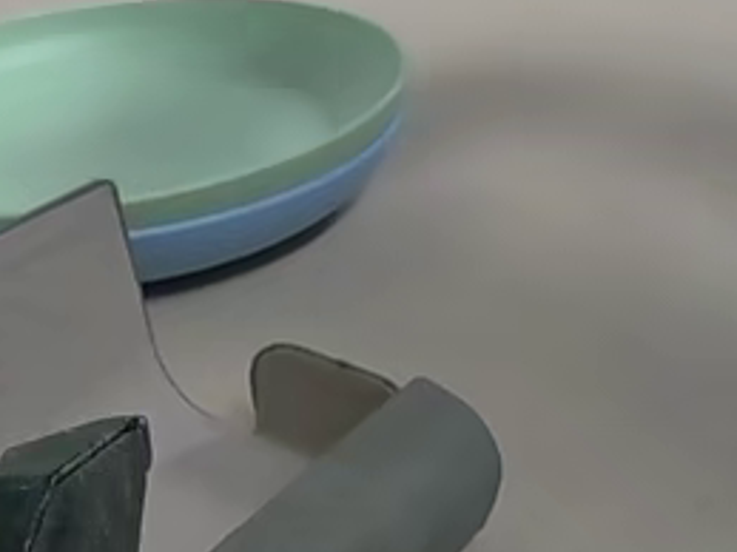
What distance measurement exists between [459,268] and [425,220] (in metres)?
0.029

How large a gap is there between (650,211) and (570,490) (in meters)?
0.135

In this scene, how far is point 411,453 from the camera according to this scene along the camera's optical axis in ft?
0.674

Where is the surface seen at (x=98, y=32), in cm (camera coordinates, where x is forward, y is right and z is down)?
(45.7, -11.0, -9.9)

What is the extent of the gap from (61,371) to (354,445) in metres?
0.069

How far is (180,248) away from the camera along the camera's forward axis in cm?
28.8

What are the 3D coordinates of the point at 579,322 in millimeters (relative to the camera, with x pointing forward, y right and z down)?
(282, 52, 12)

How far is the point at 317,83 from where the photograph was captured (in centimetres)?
40.9

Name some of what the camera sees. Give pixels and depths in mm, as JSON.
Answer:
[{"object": "mint green plate", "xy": [98, 106], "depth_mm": 417}, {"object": "light blue plate", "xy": [240, 231], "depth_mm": 299}]

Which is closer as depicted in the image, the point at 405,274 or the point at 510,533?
the point at 510,533

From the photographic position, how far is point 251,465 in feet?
0.761

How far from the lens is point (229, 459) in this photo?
23.3 cm

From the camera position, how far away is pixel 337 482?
0.197 m

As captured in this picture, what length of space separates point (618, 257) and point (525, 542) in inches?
4.76

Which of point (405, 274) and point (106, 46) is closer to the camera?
point (405, 274)

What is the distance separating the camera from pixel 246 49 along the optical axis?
1.455 ft

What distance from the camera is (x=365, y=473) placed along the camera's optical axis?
19.9cm
